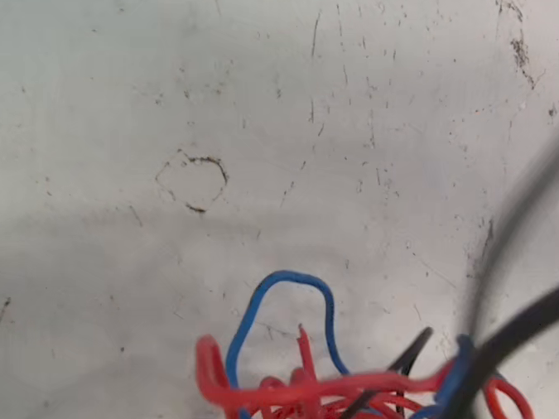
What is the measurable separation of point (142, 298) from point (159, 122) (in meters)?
0.055

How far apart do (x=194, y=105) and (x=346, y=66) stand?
7.5 centimetres

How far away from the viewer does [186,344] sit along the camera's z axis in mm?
172

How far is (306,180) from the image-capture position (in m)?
0.213

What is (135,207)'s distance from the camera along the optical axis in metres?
0.177

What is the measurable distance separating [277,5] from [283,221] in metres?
0.082

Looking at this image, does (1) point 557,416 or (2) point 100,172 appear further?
(1) point 557,416

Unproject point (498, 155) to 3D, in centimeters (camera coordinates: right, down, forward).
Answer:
(11.0, -2.4, 28.1)

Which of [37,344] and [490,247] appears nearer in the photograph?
[37,344]

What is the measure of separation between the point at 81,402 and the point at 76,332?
18 millimetres

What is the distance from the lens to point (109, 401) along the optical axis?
0.156 m

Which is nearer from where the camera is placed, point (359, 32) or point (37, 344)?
point (37, 344)

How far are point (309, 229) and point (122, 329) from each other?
0.251 feet

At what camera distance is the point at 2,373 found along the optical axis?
145mm

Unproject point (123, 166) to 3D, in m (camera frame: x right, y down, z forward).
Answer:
(-0.048, -0.011, 0.179)

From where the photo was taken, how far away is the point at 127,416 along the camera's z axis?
0.157m

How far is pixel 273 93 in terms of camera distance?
0.711ft

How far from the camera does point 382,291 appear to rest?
0.715ft

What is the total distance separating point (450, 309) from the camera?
0.235m

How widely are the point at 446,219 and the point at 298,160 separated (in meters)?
0.078

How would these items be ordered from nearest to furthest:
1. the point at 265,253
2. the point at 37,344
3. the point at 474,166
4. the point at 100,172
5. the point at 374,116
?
the point at 37,344
the point at 100,172
the point at 265,253
the point at 374,116
the point at 474,166

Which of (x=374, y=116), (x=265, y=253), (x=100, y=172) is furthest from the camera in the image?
(x=374, y=116)

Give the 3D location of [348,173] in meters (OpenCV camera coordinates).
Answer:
(0.028, -0.012, 0.225)
